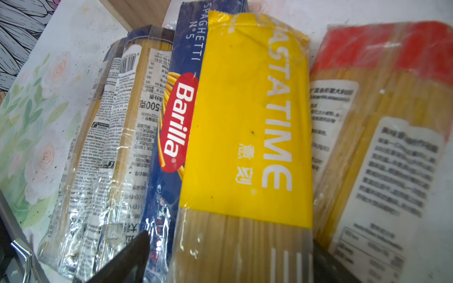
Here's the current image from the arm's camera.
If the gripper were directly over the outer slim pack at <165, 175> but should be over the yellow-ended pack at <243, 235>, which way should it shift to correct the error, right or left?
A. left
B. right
B
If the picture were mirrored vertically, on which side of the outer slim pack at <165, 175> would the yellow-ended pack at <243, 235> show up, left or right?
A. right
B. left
A
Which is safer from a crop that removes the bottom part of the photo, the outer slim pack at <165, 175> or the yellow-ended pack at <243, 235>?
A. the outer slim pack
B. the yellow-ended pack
A
